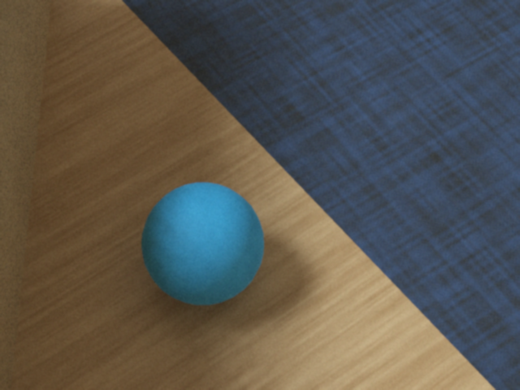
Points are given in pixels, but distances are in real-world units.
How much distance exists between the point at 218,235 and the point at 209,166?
3.67 inches

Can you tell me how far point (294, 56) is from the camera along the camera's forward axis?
0.690m

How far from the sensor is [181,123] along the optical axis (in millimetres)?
662

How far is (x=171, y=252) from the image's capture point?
0.561 m

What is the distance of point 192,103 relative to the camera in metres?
0.670

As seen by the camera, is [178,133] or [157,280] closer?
[157,280]

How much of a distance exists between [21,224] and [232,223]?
0.110 meters

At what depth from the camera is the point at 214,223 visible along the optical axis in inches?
22.06

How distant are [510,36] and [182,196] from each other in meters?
0.234

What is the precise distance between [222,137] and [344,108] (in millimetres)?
68

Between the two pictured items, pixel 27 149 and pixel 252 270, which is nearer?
pixel 252 270

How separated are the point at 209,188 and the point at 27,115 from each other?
0.110 metres

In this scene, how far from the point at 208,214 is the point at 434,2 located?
227 mm

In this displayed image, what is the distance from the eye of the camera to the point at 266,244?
620 millimetres

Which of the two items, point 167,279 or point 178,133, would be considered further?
point 178,133

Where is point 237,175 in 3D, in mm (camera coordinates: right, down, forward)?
(-11, -10, 643)

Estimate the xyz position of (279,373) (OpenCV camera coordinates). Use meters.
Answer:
(0.009, 0.082, 0.580)

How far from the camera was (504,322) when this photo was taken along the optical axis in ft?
1.961

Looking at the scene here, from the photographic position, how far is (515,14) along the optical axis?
71.0 centimetres

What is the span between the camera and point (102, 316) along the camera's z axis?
0.596m

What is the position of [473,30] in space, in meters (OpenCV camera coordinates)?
(0.118, -0.091, 0.703)
